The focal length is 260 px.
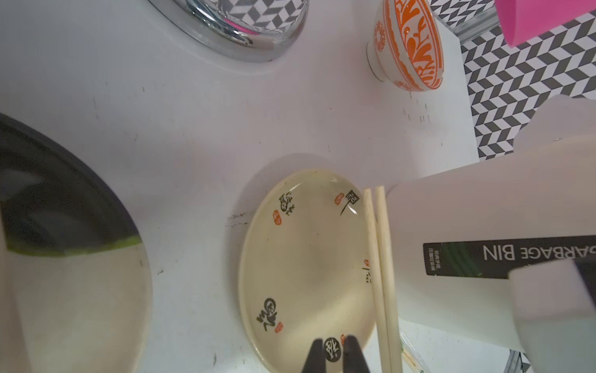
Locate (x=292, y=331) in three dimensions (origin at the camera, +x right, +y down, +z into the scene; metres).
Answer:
(-0.003, 0.099, 0.190)

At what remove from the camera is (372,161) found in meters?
0.30

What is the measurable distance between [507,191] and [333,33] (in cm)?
22.4

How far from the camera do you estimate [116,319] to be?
132 mm

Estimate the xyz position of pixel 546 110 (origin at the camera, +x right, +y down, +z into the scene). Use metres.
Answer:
(0.218, -0.063, 0.214)

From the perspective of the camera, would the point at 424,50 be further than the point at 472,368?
No

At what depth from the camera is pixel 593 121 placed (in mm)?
179

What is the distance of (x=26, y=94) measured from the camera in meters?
0.13

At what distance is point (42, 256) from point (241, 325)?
105 millimetres

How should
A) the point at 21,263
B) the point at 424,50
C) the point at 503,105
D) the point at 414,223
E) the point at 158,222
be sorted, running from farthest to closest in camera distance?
the point at 503,105 → the point at 424,50 → the point at 414,223 → the point at 158,222 → the point at 21,263

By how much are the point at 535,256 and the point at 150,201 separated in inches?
9.74

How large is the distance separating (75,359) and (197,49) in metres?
0.17

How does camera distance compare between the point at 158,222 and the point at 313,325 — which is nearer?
the point at 158,222

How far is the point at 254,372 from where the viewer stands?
173 mm

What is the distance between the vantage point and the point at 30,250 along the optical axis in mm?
119

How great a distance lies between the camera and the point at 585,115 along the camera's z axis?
0.606ft

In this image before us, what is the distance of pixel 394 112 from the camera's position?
1.153ft

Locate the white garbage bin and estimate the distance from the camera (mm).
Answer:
(534,194), 176 mm
